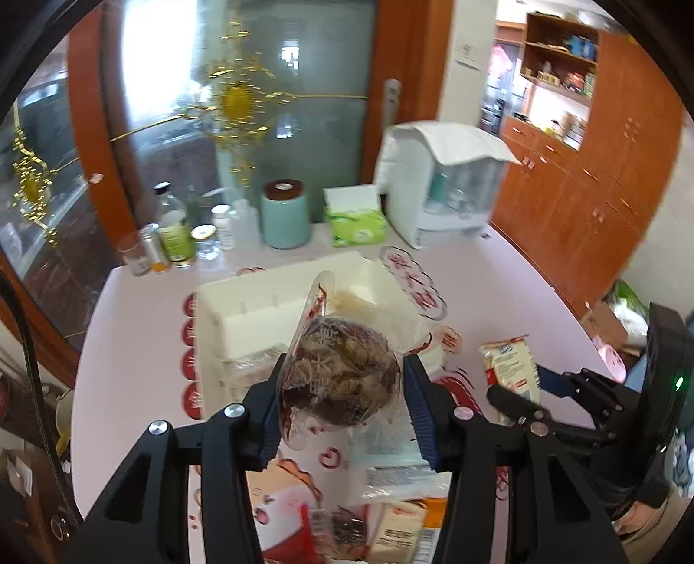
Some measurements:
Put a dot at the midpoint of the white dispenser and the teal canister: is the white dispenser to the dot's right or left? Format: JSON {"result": "right"}
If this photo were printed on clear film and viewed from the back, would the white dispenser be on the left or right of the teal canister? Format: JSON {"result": "left"}
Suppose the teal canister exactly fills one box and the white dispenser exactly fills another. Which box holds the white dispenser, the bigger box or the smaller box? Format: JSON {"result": "the bigger box"}
